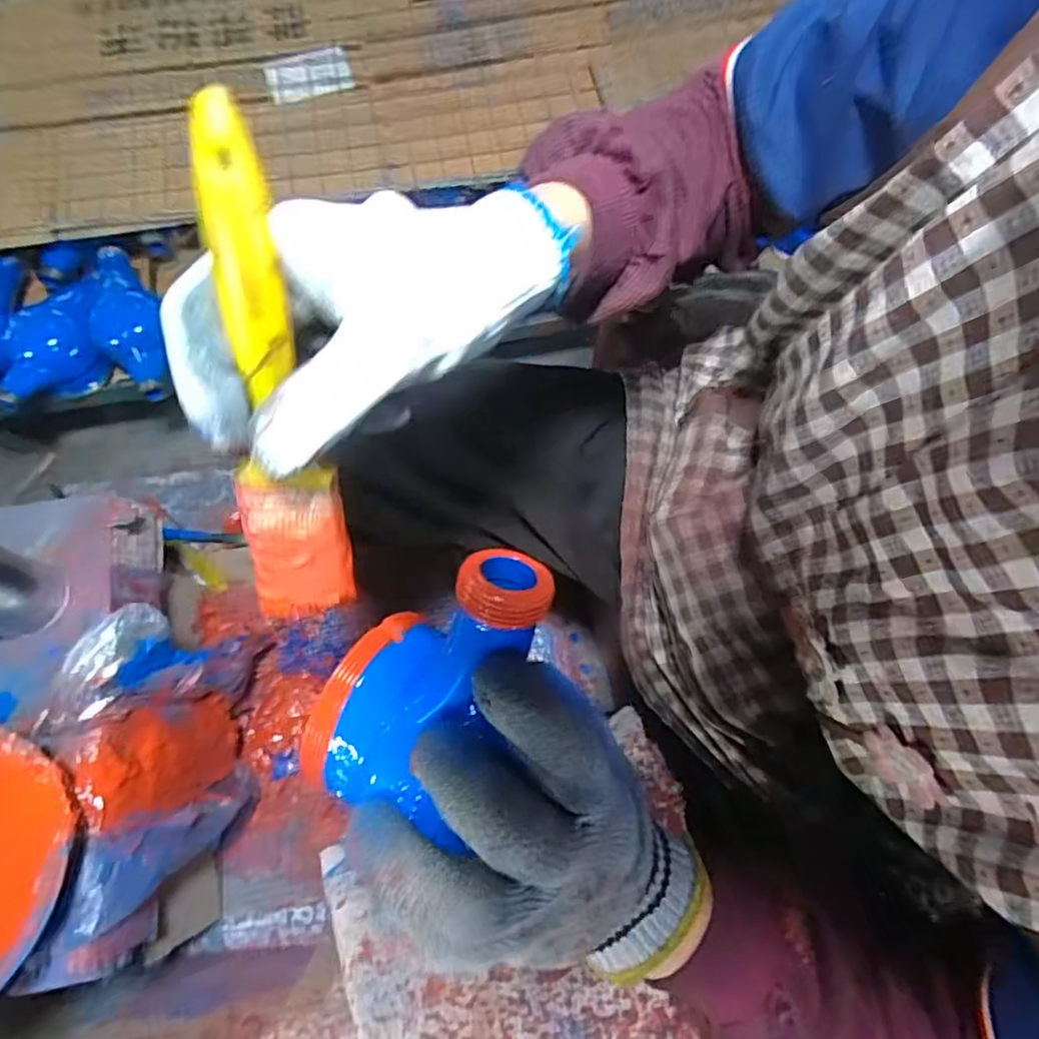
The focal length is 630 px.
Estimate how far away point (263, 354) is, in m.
0.201
